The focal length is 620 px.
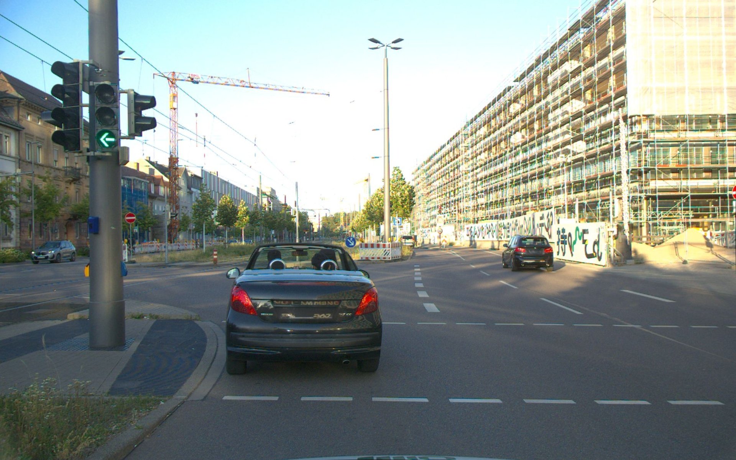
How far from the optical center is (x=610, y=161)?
55583 millimetres

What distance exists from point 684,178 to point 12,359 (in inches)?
2037

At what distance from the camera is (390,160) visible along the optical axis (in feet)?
121

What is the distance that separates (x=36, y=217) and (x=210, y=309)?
52.7 metres

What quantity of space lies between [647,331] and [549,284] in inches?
383

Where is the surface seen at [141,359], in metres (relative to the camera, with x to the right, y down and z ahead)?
(-2.79, 1.52, 7.41)

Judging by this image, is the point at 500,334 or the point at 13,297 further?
the point at 13,297

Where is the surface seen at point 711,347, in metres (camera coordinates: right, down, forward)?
(4.88, 1.67, 8.94)

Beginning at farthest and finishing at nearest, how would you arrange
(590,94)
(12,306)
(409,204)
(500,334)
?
(590,94) > (409,204) > (12,306) > (500,334)

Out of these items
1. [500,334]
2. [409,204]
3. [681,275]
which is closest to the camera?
[500,334]

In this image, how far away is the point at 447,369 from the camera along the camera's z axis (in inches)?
282

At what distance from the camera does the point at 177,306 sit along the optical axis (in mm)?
13361

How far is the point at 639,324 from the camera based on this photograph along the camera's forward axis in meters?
11.1

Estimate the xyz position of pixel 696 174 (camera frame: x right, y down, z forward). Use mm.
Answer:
(30676, -4687, 58919)

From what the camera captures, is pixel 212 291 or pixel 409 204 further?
pixel 409 204

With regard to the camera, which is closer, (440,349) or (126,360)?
(126,360)

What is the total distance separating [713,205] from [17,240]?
206 feet

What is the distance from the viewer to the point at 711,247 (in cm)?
3364

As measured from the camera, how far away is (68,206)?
71.9 meters

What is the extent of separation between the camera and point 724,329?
1066cm

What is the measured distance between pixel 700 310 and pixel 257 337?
435 inches

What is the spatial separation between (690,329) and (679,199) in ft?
143

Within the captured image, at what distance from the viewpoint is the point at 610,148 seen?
51776 millimetres
